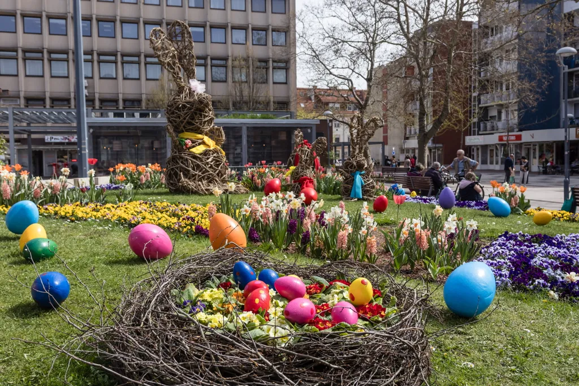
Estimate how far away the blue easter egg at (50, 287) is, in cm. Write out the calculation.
Endpoints: (30, 290), (70, 290)
Actual size ~ 31.2 cm
Size in pixels = 70 - 30 = 40 px
Focal length ~ 500 px
Depth = focal length * actual size / size in pixels = 500 * 31.2 / 40 = 390.0 cm
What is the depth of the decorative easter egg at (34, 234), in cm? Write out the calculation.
Endpoints: (19, 245), (45, 231)
Actual size ~ 33.8 cm
Size in pixels = sqrt((45 - 19)**2 + (245 - 231)**2) = 30 px
Depth = focal length * actual size / size in pixels = 500 * 33.8 / 30 = 563.3 cm
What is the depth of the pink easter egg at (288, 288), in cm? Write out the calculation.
Endpoints: (274, 287), (306, 287)
Actual size ~ 20.0 cm
Size in pixels = 306 - 274 = 32 px
Depth = focal length * actual size / size in pixels = 500 * 20.0 / 32 = 312.5 cm
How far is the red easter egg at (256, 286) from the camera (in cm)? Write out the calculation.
Endpoints: (242, 293), (267, 286)
Actual size ~ 16.6 cm
Size in pixels = sqrt((267 - 242)**2 + (293 - 286)**2) = 26 px
Depth = focal length * actual size / size in pixels = 500 * 16.6 / 26 = 319.2 cm
